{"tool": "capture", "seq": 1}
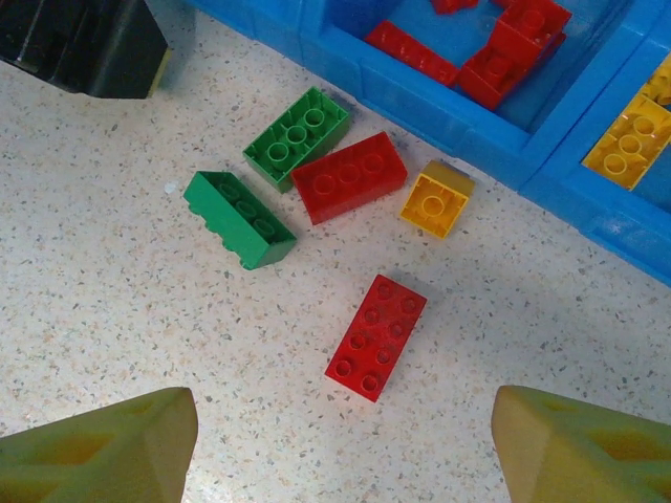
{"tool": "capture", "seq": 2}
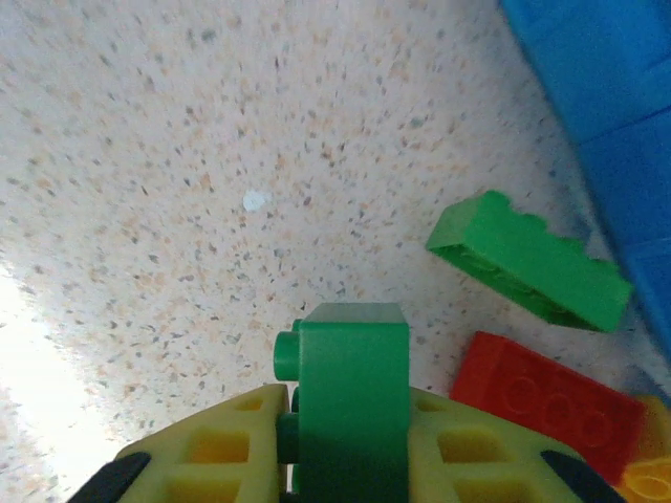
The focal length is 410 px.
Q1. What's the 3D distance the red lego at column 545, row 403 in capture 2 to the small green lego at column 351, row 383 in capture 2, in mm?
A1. 107 mm

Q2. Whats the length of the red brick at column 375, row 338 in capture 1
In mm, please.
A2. 62 mm

